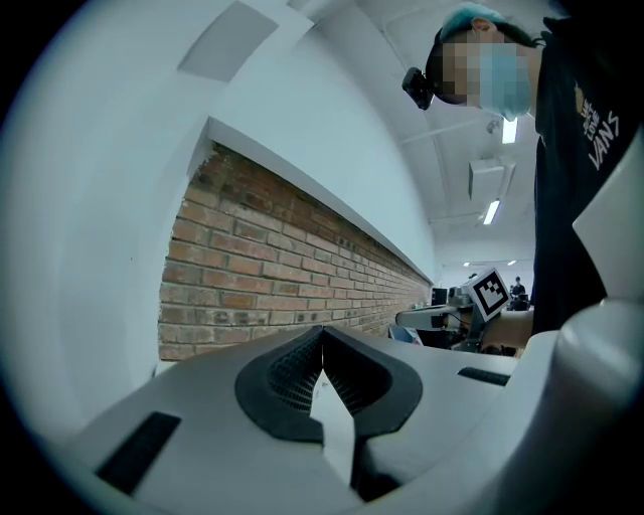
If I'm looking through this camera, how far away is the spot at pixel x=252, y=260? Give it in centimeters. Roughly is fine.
About 50 centimeters.

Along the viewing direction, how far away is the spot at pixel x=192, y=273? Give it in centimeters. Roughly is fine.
About 36 centimeters.

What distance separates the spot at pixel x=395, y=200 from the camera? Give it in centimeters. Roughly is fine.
About 121 centimeters.

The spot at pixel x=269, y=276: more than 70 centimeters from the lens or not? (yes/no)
No.

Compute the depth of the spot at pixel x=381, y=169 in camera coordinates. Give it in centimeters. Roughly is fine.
About 102 centimeters.

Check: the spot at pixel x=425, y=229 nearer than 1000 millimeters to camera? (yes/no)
No.

